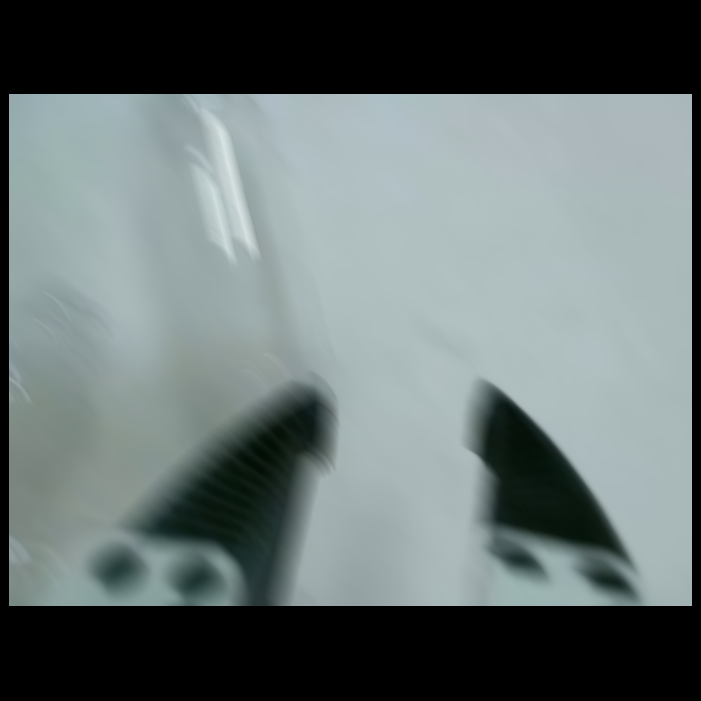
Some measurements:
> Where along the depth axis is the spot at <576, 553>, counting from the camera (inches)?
3.0 in
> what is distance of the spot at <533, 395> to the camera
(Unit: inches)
8.0 in
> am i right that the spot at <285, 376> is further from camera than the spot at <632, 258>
no
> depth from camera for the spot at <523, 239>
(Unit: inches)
8.4 in
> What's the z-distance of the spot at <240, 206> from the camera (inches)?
7.8 in
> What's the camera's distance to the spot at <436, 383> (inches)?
7.8 in
